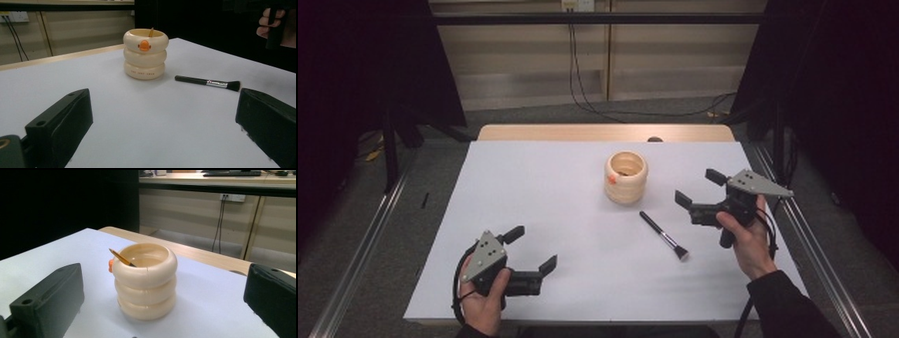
Q: In this picture, how far from the camera is the thin yellow stick at <121, 258>? Measure in millimetres. Return JSON.
A: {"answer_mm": 250}
Q: At what distance from the camera does the holder at <145, 280> appear? Measure in millimetres. Return JSON.
A: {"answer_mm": 228}
Q: Need depth of the spot at pixel <239, 183> from the camera. Measure in millimetres. Return JSON.
A: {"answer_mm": 1072}
